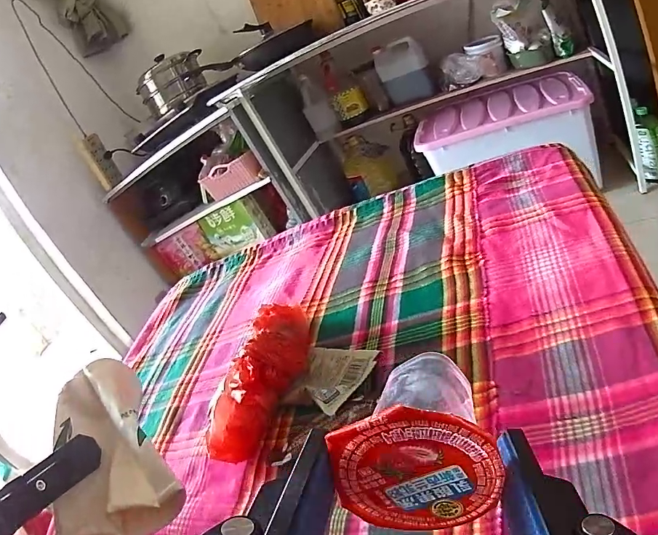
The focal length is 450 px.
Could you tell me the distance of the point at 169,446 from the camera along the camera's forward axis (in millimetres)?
363

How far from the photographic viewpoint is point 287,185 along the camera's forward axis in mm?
1402

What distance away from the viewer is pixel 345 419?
0.871ft

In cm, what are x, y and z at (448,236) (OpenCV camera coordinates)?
(10.5, -2.9, 38.9)

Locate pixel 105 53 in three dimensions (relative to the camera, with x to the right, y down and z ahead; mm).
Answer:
(-1028, -970, 1658)

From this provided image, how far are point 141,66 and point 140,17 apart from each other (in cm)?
23.3

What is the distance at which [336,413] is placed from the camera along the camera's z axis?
0.891 ft

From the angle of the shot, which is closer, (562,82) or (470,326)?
(470,326)

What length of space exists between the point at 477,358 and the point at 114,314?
1.590 metres

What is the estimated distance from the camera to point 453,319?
29.7cm

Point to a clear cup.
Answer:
[427,389]

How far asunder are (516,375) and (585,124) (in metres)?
1.082

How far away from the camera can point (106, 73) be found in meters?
1.658

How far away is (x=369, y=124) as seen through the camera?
155.4cm

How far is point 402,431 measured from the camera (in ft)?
0.322

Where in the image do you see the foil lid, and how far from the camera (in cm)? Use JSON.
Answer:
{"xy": [416, 472], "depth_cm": 10.0}

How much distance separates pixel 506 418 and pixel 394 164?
148.7cm

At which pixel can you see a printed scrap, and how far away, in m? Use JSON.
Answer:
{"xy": [343, 378], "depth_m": 0.299}

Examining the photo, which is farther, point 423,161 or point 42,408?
point 42,408

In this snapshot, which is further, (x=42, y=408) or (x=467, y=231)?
(x=42, y=408)
